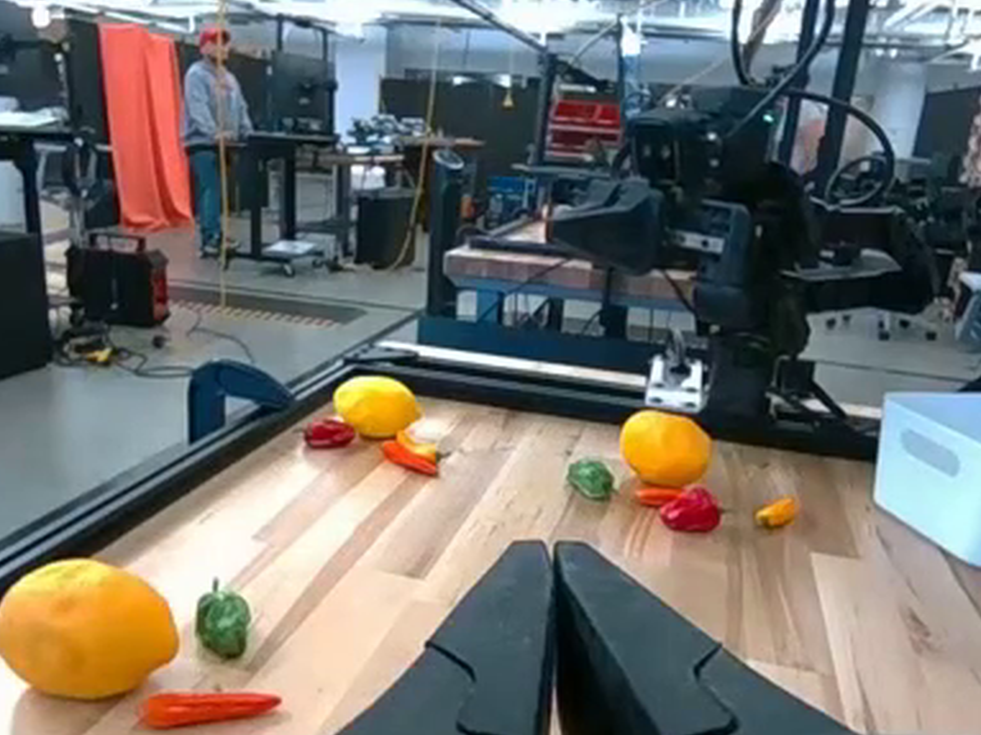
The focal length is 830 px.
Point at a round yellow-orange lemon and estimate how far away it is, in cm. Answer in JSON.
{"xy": [85, 636], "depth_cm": 33.9}
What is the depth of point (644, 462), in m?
0.625
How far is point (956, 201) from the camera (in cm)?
160.8
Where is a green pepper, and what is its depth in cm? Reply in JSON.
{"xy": [224, 608], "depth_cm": 39.7}
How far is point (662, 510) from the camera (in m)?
0.565
